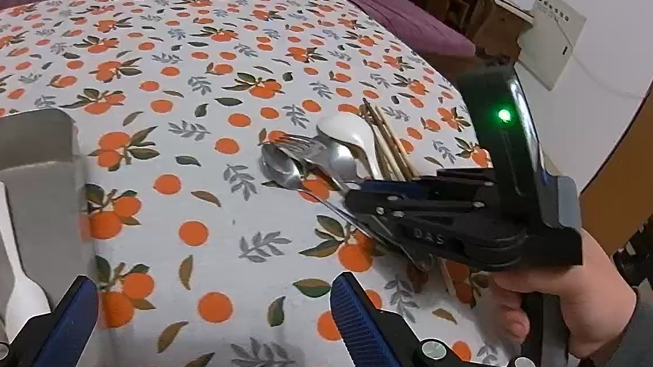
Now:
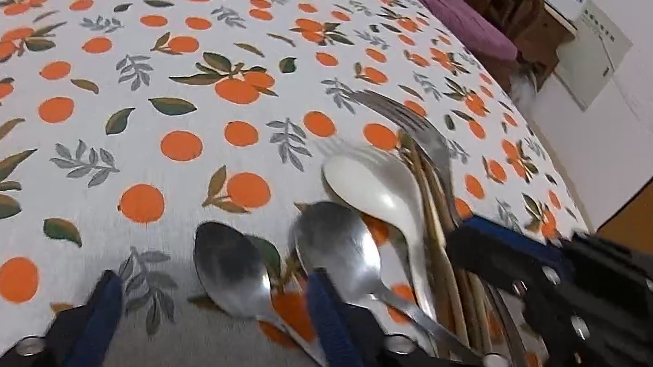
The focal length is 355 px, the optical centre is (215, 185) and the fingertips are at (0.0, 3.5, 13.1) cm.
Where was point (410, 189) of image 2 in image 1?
[366, 130]
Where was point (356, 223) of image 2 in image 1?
[338, 146]
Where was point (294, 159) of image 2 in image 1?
[300, 123]
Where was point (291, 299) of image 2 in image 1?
[311, 181]
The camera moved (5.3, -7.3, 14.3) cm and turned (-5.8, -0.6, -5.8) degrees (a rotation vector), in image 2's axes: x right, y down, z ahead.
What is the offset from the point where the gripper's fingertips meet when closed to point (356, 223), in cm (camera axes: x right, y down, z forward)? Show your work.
Same point in image 1: (338, 146)
Lens distortion: small
Corrected for the turn = (338, 146) rotated by (5.8, 0.6, 5.8) degrees = (349, 122)
Disparity in y = 122 − 223 = -101 px
Pixels from centre = 122 − 185 = -63 px
Depth = (focal length × move down − pixels from centre × move ahead) / disparity = (355 × (-7.3) − (-63) × 14.3) / (-101) = (-2591.5 − (-900.9)) / (-101) = -1690.6 / (-101) = 16.7 cm
Right of the camera ≈ 7.0 cm
Down from the camera ≈ 1.9 cm
Offset = (right, down, depth) − fingertips = (7.0, 1.9, 16.7) − (0.0, 3.5, 13.1) = (7.0, -1.6, 3.6) cm
Between the fingers? no
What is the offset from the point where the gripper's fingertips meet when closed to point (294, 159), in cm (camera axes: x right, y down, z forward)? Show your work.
Same point in image 1: (300, 123)
Lens distortion: small
Corrected for the turn = (300, 123) rotated by (5.8, 0.6, 5.8) degrees = (314, 94)
Disparity in y = 94 − 159 = -65 px
Pixels from centre = 94 − 185 = -91 px
Depth = (focal length × move down − pixels from centre × move ahead) / disparity = (355 × (-7.3) − (-91) × 14.3) / (-65) = (-2591.5 − (-1301.3)) / (-65) = -1290.2 / (-65) = 19.8 cm
Right of the camera = (x − centre x) × depth / focal length = (294 − 215) × 19.8 / 355 = 4.4 cm
Down from the camera = (y − centre y) × depth / focal length = (159 − 185) × 19.8 / 355 = -1.5 cm
Offset = (right, down, depth) − fingertips = (4.4, -1.5, 19.8) − (0.0, 3.5, 13.1) = (4.4, -5.0, 6.7) cm
Between the fingers? no
